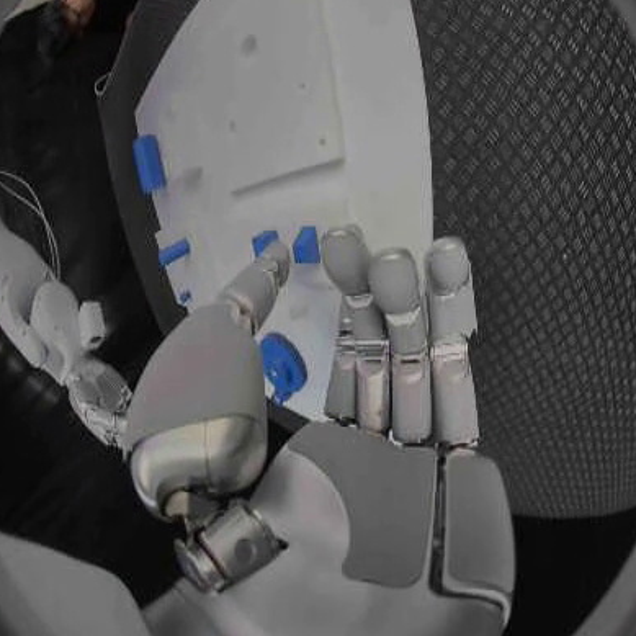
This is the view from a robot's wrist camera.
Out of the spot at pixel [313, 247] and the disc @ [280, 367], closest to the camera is the spot at pixel [313, 247].
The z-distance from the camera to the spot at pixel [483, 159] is 8.5 cm.
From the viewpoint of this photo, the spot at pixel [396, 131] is 10.1 cm away.
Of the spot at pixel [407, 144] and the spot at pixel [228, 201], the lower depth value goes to the spot at pixel [407, 144].
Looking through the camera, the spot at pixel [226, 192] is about 18.2 cm away.
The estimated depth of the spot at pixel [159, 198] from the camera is 26.5 cm.
